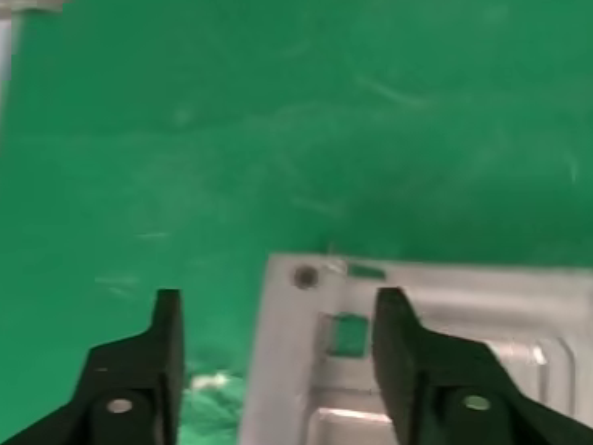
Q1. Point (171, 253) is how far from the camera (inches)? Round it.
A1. 10 inches

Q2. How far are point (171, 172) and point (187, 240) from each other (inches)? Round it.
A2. 1 inch

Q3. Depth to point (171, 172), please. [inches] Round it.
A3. 10 inches

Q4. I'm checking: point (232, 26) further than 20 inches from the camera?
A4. no

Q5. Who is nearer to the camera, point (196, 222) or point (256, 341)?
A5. point (256, 341)

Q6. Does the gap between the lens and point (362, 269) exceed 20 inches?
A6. no

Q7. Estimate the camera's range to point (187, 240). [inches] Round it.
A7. 10 inches

